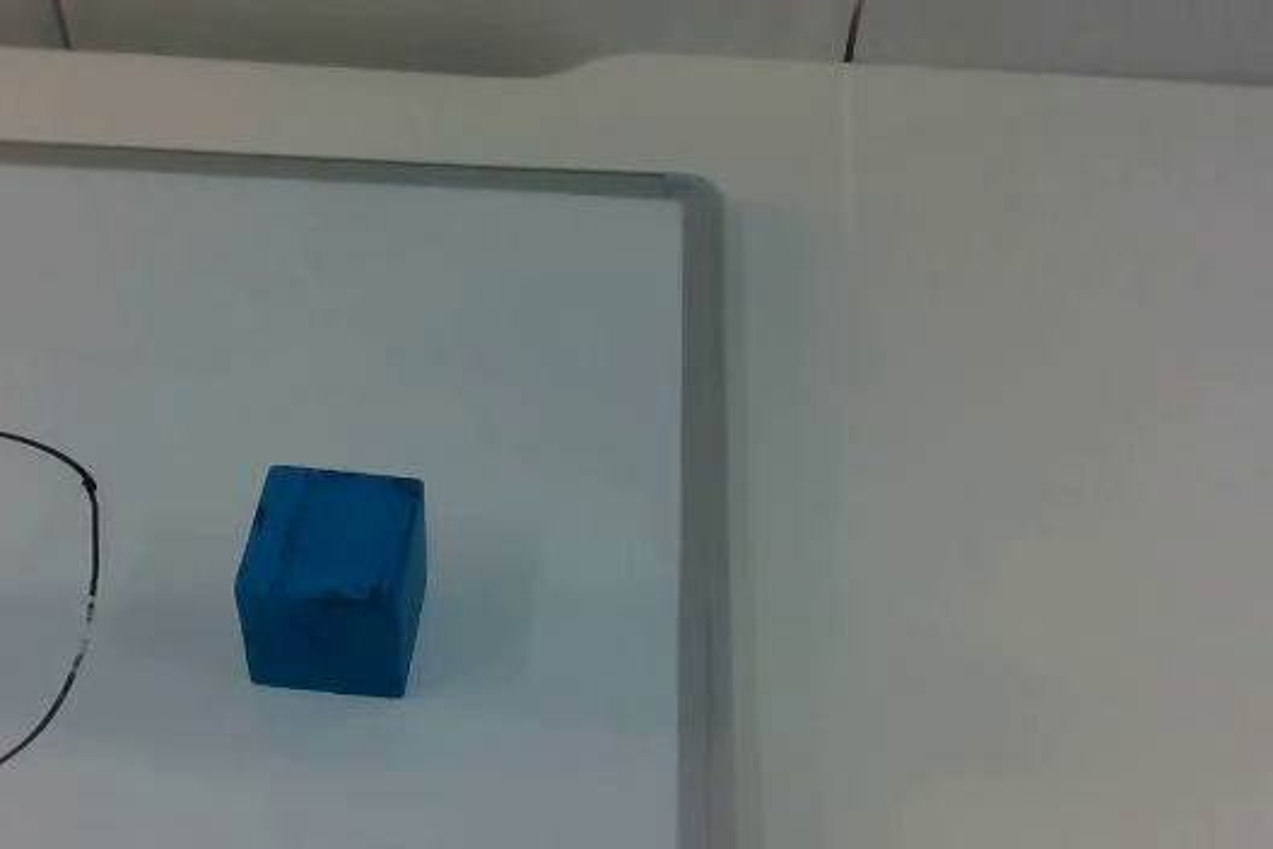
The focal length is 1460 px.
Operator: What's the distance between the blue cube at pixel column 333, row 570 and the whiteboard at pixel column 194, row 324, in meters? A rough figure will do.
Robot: 0.19 meters
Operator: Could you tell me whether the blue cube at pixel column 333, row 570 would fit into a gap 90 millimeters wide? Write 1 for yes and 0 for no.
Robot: 1
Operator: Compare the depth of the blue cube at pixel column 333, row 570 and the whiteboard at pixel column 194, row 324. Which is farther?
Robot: the whiteboard
